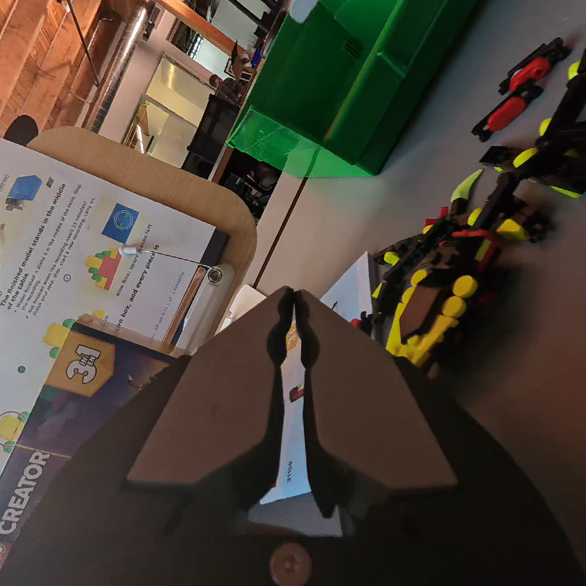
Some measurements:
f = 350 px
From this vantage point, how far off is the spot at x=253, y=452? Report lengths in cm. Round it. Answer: about 7 cm
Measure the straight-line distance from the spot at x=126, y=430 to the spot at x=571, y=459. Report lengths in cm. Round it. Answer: about 11 cm
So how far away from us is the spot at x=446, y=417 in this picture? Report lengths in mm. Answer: about 75 mm
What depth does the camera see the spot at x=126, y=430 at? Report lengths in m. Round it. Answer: about 0.07 m
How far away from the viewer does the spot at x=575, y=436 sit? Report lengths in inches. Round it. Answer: about 4 in
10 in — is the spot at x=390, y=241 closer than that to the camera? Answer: yes
